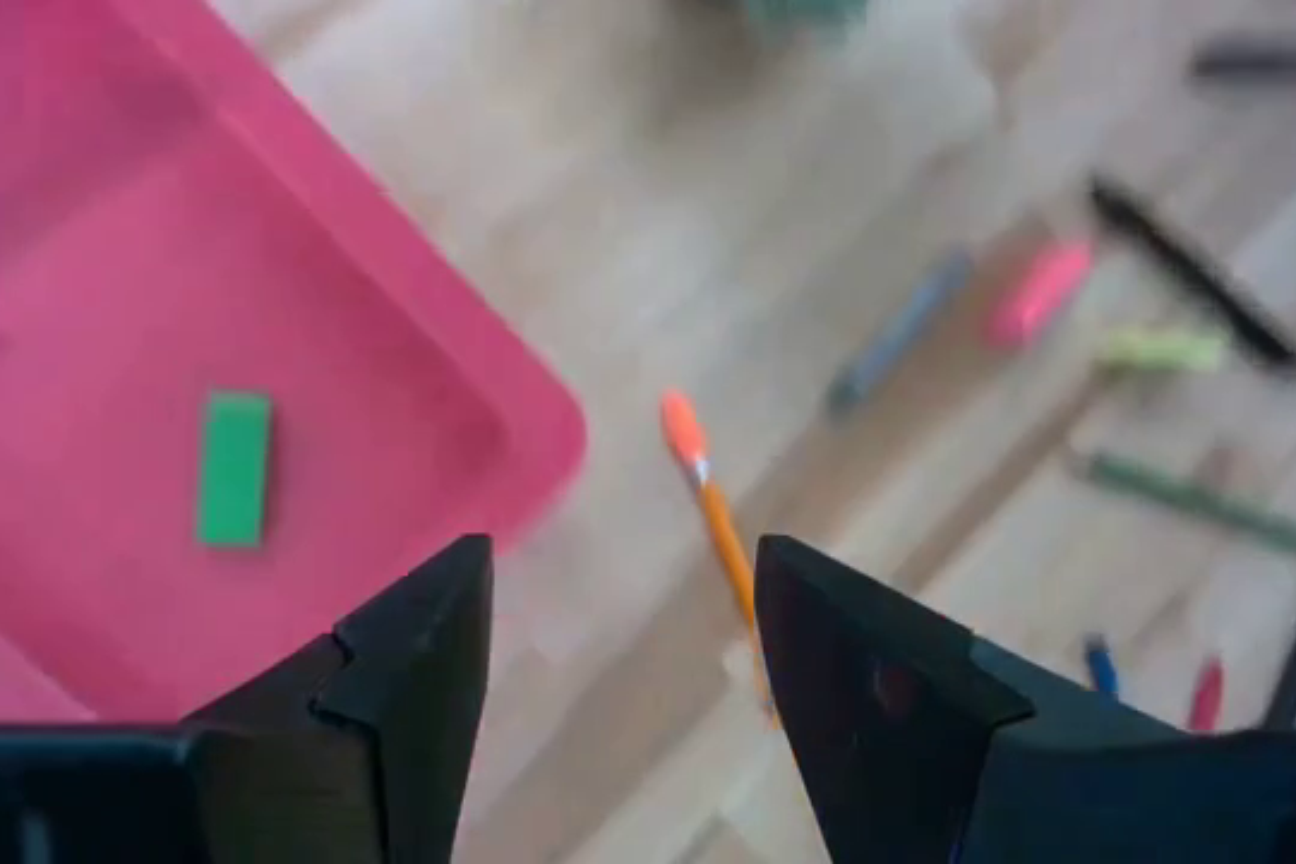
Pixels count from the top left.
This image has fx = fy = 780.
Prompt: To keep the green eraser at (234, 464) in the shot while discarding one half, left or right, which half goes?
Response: right

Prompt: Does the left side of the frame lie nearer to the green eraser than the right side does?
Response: yes

